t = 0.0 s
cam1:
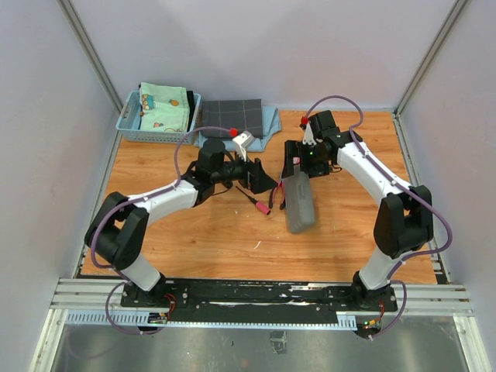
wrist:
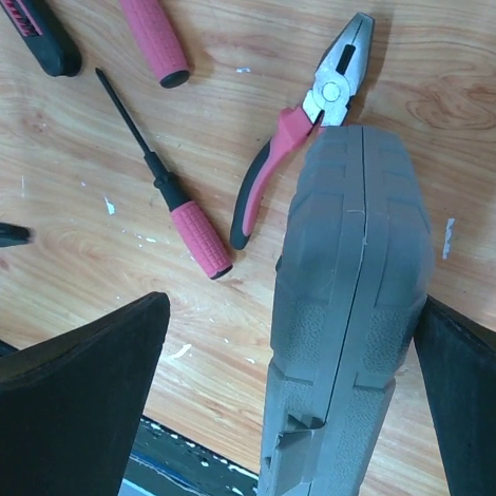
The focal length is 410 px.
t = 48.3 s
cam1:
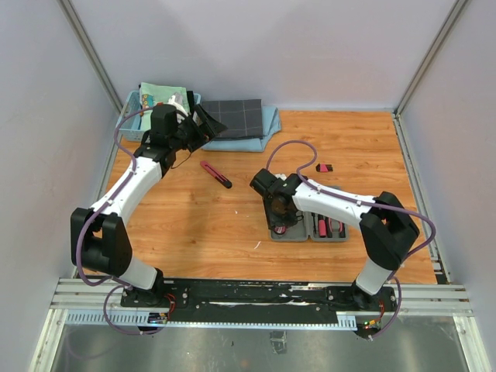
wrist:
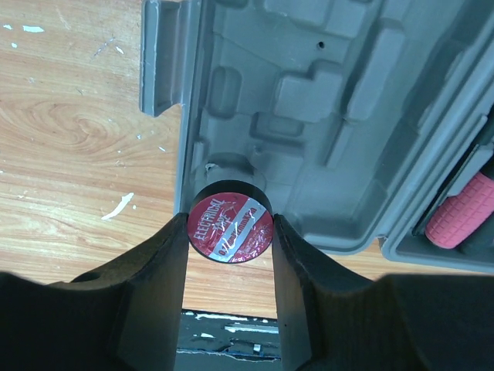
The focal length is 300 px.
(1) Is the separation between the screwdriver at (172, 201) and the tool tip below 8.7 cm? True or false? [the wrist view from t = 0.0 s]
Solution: False
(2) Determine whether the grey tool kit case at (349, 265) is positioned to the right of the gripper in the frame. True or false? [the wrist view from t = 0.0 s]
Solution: True
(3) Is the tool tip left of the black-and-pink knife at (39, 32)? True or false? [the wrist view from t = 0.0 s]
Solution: False
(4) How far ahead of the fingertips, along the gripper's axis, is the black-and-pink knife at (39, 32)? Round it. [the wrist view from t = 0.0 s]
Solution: Around 19 cm
